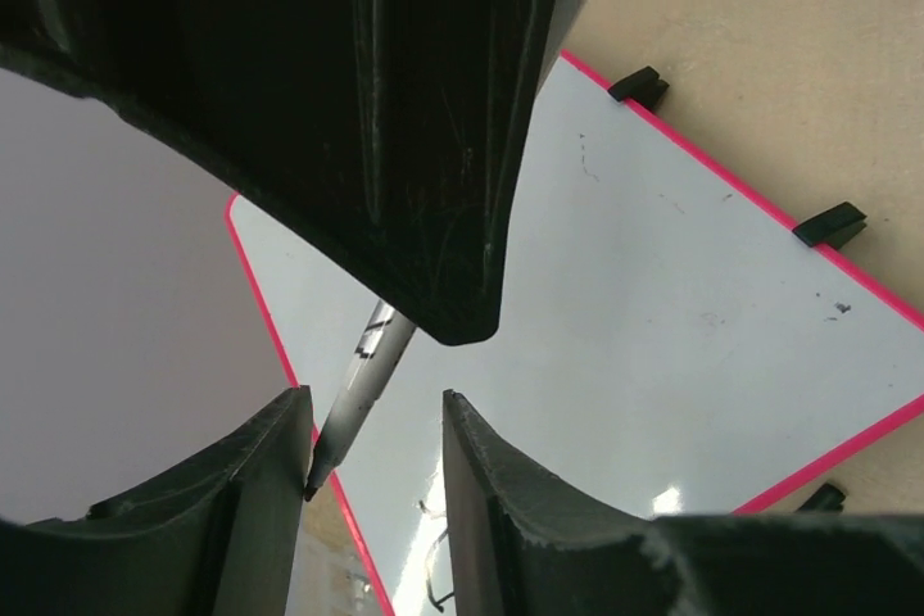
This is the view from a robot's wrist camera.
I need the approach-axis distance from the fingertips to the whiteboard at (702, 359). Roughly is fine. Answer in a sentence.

Counting only the direction the gripper points, the whiteboard at (702, 359) is ahead of the jaw tips by 0.09 m.

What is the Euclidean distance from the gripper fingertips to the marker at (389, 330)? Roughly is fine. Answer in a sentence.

From the end effector fingertips to the marker at (389, 330) it is 0.04 m.

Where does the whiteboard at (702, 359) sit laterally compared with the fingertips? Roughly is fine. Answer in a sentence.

Compared with the fingertips, the whiteboard at (702, 359) sits off to the side by 0.16 m to the right.

